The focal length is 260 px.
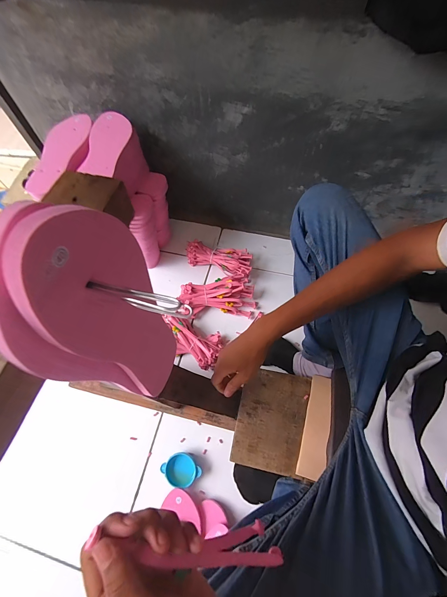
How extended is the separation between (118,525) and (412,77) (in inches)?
28.01

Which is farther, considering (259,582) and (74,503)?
(74,503)

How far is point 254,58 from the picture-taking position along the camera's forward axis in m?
0.488

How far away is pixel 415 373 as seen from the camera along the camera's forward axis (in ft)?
1.231

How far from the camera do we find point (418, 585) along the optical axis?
0.300 meters

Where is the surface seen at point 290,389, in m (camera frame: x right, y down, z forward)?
(0.147, 0.202, 0.582)

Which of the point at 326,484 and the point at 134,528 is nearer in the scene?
the point at 134,528

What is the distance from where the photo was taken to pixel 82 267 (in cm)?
16.0

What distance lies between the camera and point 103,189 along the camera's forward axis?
21.5 centimetres

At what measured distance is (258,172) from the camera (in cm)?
69.0

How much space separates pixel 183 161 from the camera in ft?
2.335

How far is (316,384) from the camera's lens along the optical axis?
57.8cm

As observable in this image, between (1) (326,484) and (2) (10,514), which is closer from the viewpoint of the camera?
(1) (326,484)

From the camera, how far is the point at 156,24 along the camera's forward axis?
48.0cm

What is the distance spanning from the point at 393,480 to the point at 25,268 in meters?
0.457

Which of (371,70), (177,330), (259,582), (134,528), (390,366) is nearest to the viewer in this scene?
(134,528)

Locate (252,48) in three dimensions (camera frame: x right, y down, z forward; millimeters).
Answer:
(52, -452, 476)

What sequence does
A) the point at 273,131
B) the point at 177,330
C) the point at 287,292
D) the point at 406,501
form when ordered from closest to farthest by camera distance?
the point at 406,501, the point at 273,131, the point at 177,330, the point at 287,292

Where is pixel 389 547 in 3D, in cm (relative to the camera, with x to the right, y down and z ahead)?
(19.9, 29.8, 31.6)

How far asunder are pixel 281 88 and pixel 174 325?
56.9 centimetres

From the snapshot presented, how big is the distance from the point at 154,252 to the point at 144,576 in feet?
2.410

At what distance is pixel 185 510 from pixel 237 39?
2.991 ft

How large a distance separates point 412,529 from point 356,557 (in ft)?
0.279
